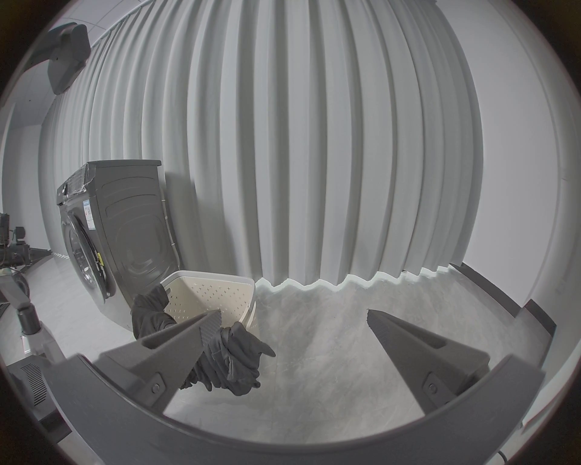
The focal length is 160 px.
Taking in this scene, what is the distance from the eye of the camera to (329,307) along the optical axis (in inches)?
33.11

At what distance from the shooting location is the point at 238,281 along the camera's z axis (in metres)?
0.557

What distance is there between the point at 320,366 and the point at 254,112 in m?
1.251

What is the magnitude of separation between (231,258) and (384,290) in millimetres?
1047

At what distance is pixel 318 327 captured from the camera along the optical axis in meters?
0.708

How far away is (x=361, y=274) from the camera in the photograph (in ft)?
3.330

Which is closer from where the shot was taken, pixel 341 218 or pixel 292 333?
pixel 292 333

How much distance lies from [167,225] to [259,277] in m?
0.653

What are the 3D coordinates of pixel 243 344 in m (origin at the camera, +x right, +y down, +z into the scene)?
(-0.122, 0.285, 0.341)

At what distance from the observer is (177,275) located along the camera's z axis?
1.828 feet

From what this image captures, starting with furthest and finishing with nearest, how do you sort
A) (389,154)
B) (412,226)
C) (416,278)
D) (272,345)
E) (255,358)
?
(416,278)
(412,226)
(389,154)
(272,345)
(255,358)

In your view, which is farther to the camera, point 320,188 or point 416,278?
point 416,278

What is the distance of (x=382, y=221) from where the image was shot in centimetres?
85.7

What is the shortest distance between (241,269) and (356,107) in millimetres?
1163

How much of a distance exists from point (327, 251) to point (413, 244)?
2.099 feet

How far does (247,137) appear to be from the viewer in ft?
2.425

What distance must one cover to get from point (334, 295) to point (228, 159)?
1013 mm

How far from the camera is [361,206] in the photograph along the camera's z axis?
2.948 ft

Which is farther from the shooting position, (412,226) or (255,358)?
(412,226)

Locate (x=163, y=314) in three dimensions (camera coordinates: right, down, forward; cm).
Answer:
(-39.4, 25.4, 36.9)

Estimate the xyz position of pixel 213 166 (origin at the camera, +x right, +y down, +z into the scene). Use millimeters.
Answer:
(-440, -374, 808)

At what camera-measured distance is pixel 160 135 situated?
72.6cm

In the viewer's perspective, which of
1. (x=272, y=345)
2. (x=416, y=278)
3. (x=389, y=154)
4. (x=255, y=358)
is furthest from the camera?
(x=416, y=278)
